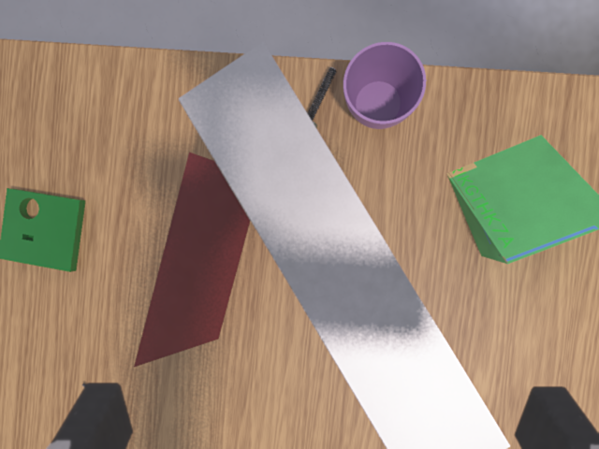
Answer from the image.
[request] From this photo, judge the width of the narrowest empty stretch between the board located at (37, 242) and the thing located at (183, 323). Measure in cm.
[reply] Around 12.1 cm.
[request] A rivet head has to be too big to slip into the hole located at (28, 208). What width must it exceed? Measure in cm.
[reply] Around 2.0 cm.
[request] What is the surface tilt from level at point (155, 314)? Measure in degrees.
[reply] Around 71°.
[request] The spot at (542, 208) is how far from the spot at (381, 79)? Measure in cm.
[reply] Around 16.7 cm.
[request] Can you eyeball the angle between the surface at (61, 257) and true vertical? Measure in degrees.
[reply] Around 90°.
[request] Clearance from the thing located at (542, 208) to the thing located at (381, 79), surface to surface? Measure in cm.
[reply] Around 6.3 cm.
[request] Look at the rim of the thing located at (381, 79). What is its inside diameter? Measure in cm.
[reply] Around 5.6 cm.
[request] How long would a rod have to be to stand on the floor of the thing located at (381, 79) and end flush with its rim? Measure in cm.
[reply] Around 5.6 cm.
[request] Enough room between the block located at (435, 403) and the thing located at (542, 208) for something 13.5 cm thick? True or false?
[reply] False.
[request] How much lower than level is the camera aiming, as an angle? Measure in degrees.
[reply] Around 84°.
